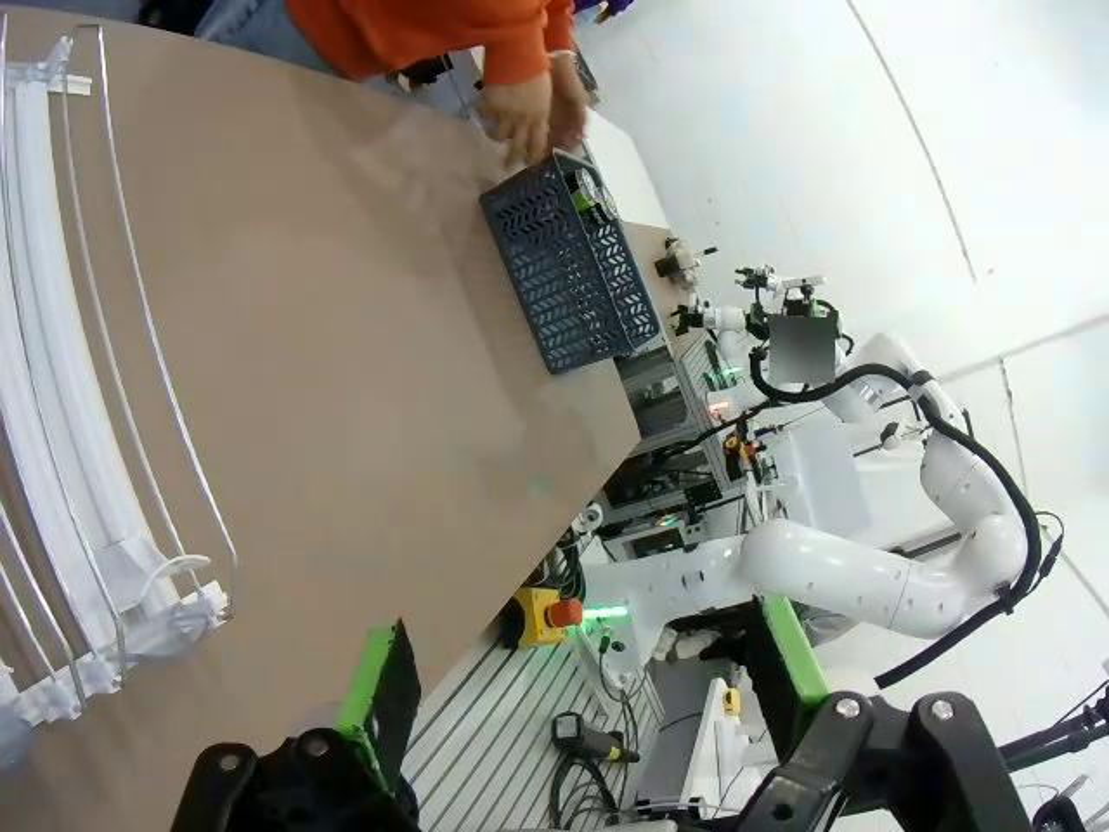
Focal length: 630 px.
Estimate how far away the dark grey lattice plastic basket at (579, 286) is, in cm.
86.0
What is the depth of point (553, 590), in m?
0.865
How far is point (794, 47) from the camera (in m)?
3.442
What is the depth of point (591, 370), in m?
1.028
